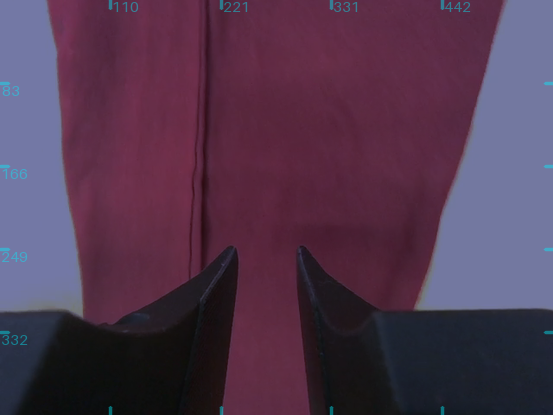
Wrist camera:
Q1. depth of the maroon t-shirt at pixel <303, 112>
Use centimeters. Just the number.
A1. 17

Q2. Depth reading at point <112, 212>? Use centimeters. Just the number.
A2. 22

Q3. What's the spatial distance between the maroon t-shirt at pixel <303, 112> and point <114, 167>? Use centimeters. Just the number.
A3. 13

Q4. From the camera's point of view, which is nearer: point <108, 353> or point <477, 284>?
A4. point <108, 353>

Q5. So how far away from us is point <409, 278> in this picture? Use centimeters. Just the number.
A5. 18

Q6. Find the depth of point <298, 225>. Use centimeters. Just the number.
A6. 18

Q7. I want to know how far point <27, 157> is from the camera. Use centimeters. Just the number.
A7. 24

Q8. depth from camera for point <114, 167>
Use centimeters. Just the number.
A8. 21

